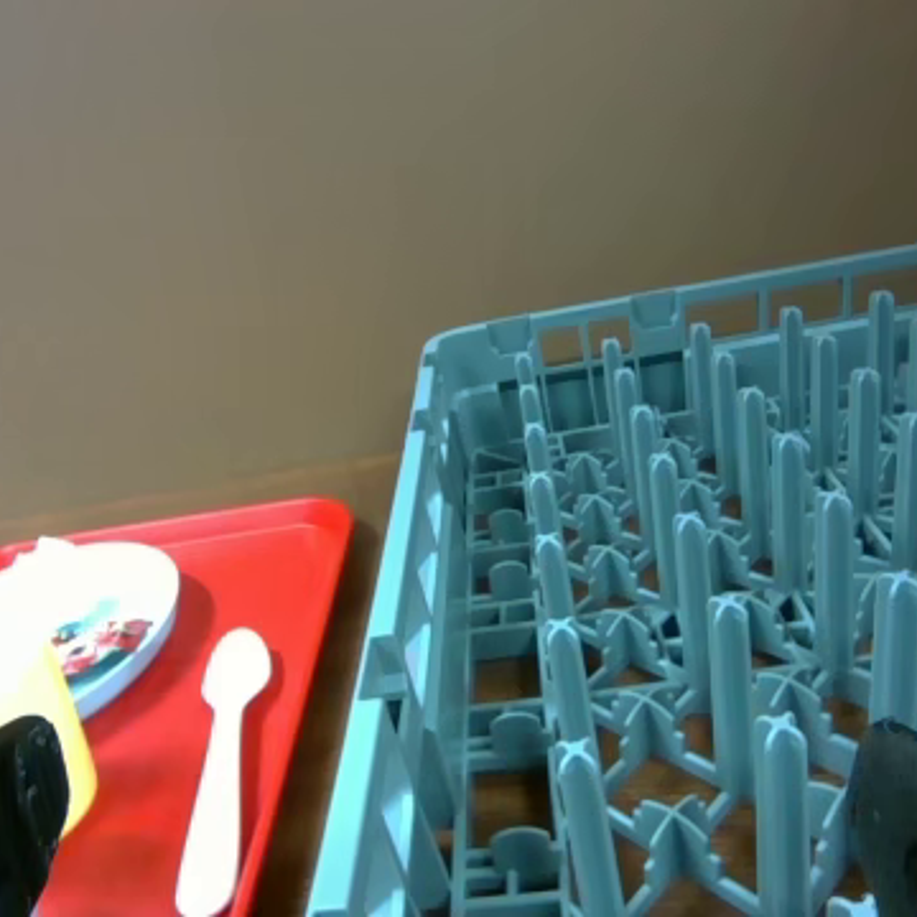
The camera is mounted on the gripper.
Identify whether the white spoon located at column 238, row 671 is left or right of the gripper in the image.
left

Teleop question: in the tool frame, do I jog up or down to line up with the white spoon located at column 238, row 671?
down

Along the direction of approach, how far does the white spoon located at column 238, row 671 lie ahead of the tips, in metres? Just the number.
0.258

